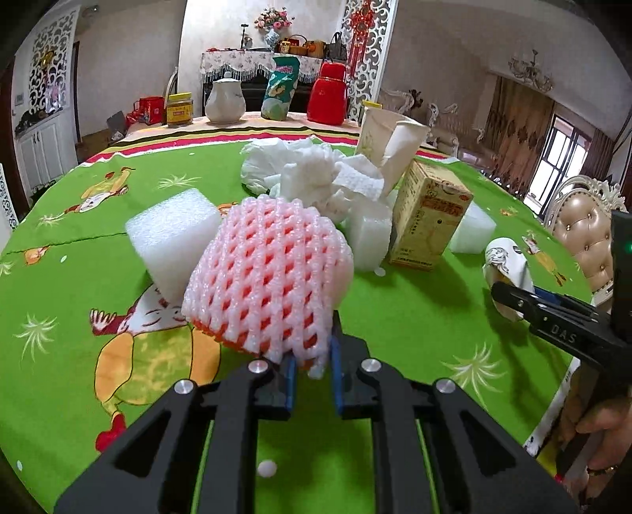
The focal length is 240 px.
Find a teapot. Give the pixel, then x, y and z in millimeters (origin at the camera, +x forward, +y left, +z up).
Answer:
(225,99), at (554, 257, 461)

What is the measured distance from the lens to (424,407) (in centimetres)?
6.1

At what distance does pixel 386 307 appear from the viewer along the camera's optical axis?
0.195 metres

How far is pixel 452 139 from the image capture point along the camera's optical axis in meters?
3.052

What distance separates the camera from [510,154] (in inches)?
136.71

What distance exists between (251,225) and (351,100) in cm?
280.6

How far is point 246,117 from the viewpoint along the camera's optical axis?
2.369 feet

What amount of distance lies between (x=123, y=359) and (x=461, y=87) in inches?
212.36

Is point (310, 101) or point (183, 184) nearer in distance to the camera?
point (183, 184)

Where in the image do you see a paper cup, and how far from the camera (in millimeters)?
(392, 142), 203 millimeters

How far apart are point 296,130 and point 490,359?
67.6 cm

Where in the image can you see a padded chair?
(585, 229)

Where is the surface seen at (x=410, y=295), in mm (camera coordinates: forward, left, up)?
(209, -87, -32)

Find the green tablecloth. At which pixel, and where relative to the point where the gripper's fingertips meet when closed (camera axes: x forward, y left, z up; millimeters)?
[415,316], offset (60, -85, -13)

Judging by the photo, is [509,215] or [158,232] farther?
[509,215]

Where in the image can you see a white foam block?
[174, 233]

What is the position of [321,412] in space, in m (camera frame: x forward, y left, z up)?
(0.122, -0.004, -0.089)

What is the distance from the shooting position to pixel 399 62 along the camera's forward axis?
2.530 metres

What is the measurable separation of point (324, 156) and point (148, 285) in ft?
0.630

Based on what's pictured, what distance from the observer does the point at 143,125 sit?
1.855 m

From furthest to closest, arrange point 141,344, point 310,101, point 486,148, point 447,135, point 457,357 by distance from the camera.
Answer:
point 486,148 > point 447,135 > point 310,101 > point 457,357 > point 141,344

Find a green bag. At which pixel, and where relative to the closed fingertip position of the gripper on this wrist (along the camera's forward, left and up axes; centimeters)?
(281, 89), offset (51.9, 11.1, 59.2)

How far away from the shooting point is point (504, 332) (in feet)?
0.602
